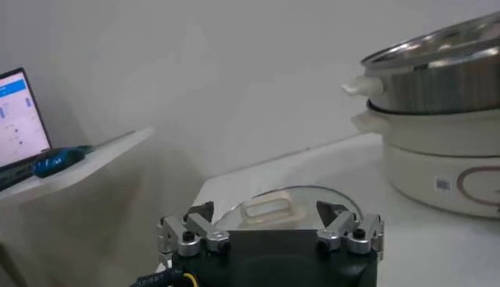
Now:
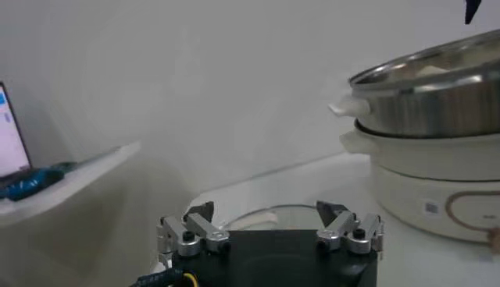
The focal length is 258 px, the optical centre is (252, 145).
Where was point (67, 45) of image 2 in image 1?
[82, 31]
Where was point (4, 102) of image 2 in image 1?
[25, 88]
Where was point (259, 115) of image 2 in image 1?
[270, 100]
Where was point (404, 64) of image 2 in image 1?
[419, 44]
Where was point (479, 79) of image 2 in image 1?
[495, 51]
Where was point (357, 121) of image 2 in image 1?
[369, 101]
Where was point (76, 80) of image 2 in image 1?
[92, 66]
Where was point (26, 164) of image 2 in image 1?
[47, 147]
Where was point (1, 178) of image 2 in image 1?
[27, 159]
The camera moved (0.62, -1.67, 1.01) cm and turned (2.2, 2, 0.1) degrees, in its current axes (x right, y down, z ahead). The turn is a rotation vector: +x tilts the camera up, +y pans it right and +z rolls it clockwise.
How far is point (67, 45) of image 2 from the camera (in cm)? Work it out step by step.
Same point in image 1: (82, 31)
Lens distortion: small
Corrected for the turn = (82, 31) rotated by (-2.2, -2, -0.1) degrees = (71, 40)
Disparity in y = 40 - 45 = -5 px, too small to triangulate
Estimated depth ≈ 68.8 cm
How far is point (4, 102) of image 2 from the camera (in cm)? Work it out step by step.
Same point in image 1: (25, 88)
Lens distortion: small
Corrected for the turn = (25, 88) rotated by (-2.2, -2, -0.1) degrees = (10, 97)
Disparity in x = 10 - 4 = 6 px, too small to triangulate
Estimated depth ≈ 66.3 cm
